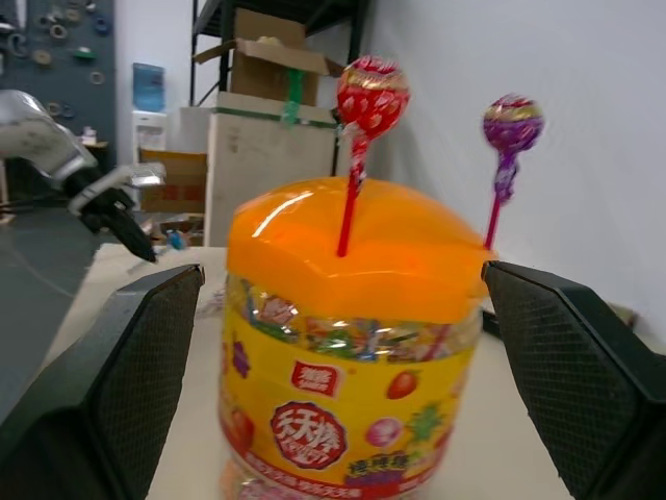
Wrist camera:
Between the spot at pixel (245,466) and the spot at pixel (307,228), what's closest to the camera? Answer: spot at pixel (307,228)
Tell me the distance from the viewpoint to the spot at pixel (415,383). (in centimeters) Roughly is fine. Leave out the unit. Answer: 18
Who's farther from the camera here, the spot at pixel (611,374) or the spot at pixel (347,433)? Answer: spot at pixel (347,433)
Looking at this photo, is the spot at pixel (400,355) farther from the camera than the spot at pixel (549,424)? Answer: Yes.
